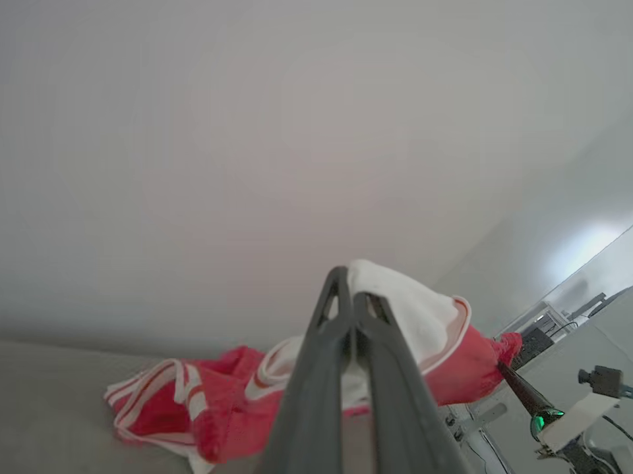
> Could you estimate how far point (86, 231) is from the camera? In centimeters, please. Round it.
Maybe 32 centimeters.
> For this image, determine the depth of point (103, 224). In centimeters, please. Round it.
Around 32 centimeters.
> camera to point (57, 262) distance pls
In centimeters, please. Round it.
Roughly 33 centimeters.
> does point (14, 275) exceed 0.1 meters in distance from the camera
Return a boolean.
true
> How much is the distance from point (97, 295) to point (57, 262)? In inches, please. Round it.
Best guess: 2 inches.
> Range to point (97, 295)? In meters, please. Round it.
I'd estimate 0.37 meters.
